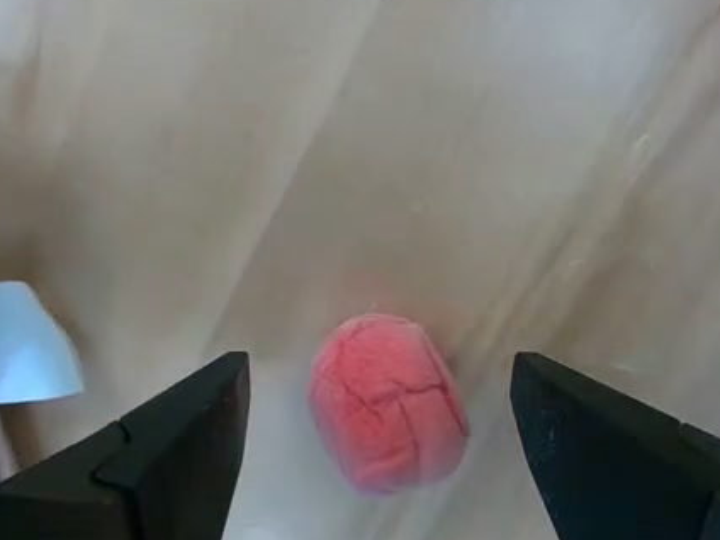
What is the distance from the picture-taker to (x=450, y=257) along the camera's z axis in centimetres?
11.3

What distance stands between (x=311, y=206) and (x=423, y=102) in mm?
30

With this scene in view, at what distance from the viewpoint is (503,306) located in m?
0.115

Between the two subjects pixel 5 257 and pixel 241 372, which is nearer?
pixel 241 372

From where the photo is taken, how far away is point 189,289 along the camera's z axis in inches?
4.59

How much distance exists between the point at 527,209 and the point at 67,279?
3.89 inches

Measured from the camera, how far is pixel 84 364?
12.2 cm

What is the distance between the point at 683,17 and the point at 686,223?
3.8 cm

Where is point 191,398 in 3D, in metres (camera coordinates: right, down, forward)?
(-0.025, 0.019, 0.081)

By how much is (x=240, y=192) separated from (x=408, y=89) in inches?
1.55

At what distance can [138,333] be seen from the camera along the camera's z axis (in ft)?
0.392

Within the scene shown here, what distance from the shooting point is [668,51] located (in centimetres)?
10.3

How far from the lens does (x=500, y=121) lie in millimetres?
108

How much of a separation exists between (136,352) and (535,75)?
0.101 m

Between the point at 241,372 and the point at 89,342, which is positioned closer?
the point at 241,372

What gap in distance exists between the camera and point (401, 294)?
116 mm

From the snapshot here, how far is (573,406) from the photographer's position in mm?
85

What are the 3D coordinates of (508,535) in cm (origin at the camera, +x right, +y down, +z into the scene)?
(3.4, 6.1, 12.5)

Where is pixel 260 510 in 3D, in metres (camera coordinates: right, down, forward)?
(-0.024, 0.057, 0.127)

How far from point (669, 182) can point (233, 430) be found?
0.094 metres
